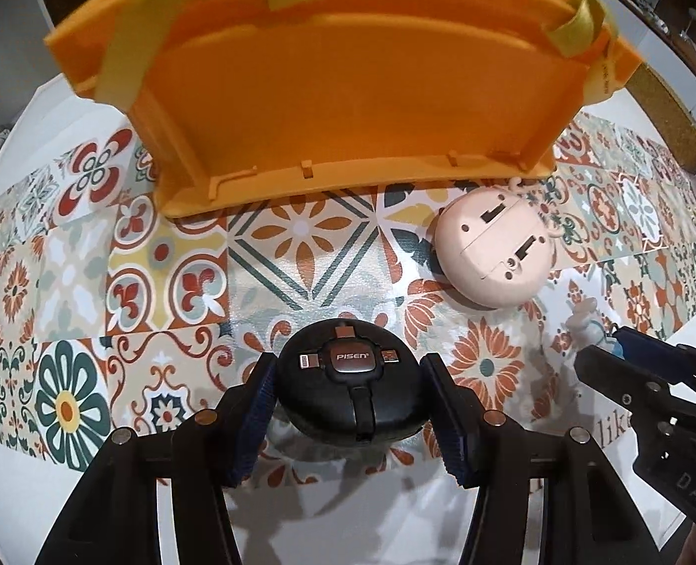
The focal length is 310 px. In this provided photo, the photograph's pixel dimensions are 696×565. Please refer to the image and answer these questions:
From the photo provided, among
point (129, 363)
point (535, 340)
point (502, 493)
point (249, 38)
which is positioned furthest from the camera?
point (535, 340)

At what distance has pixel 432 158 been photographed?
0.18 meters

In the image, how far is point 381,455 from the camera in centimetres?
14.0

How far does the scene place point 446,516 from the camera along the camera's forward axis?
129mm

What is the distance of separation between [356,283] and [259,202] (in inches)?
3.11

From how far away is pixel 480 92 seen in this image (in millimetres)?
123

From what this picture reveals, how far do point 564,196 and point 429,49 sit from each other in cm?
19.0

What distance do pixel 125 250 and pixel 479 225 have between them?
8.59 inches

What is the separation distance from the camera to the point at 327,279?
0.550 feet

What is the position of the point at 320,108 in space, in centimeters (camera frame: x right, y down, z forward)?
(-1.3, -8.2, 12.7)

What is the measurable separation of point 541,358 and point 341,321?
0.14 metres

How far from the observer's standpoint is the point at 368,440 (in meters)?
0.10

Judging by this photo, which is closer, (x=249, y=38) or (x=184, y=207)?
(x=249, y=38)

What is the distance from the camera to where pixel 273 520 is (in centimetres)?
12.4

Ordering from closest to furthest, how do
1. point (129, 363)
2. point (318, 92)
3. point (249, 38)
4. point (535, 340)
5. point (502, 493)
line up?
point (502, 493) → point (249, 38) → point (318, 92) → point (129, 363) → point (535, 340)

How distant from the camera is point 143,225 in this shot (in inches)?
6.73

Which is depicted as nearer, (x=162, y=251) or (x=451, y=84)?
(x=451, y=84)

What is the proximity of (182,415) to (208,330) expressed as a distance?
0.168 ft

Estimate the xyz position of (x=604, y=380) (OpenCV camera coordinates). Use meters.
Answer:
(0.114, 0.043, 0.095)

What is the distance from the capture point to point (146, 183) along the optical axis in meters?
0.18

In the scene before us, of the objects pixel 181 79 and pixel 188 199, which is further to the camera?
pixel 188 199

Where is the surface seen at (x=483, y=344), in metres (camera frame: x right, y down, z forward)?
(0.078, 0.036, 0.162)

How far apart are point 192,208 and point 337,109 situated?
0.10 meters
